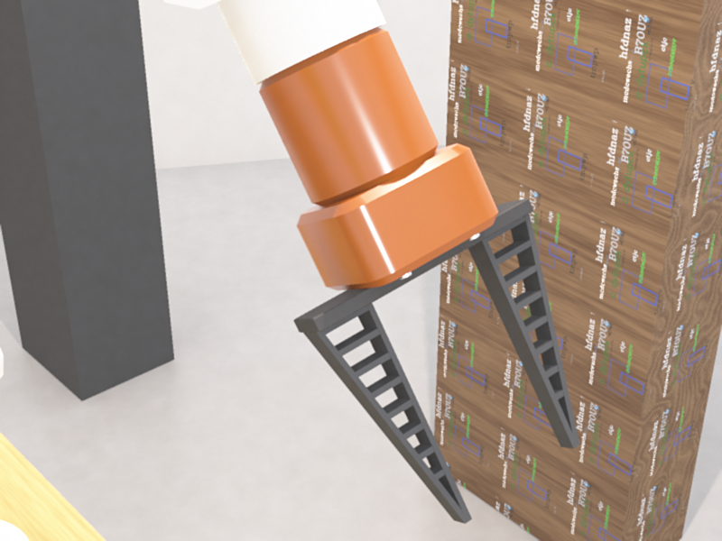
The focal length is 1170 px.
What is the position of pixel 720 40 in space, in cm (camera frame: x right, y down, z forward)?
(46.3, -29.7, 150.5)

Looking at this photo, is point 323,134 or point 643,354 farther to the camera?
point 643,354

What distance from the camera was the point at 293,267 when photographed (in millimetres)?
2890

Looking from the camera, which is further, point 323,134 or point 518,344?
point 518,344

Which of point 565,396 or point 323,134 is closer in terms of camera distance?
point 323,134

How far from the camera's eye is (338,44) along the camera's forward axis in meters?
0.434

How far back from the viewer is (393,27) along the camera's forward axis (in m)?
3.294

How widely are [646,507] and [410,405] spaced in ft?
5.117

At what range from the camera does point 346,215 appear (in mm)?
433

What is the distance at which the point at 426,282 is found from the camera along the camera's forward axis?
2.826 meters

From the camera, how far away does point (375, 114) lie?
436mm

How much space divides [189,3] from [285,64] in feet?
0.140

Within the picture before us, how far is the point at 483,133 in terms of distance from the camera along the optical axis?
5.972 ft

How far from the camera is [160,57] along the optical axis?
10.517ft

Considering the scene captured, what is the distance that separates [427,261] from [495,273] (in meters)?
0.046

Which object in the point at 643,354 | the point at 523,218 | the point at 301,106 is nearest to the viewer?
the point at 301,106

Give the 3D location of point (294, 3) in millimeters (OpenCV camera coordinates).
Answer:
(-24, -98, 428)

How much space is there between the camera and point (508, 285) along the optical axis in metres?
0.482

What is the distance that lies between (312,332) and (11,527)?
48.4 cm

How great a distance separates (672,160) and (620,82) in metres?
0.127

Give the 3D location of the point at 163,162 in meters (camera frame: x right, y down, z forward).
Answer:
(-0.567, -0.310, 3.365)

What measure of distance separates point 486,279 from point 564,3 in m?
1.203

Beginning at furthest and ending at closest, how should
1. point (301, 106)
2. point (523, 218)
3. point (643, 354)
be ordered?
point (643, 354) → point (523, 218) → point (301, 106)
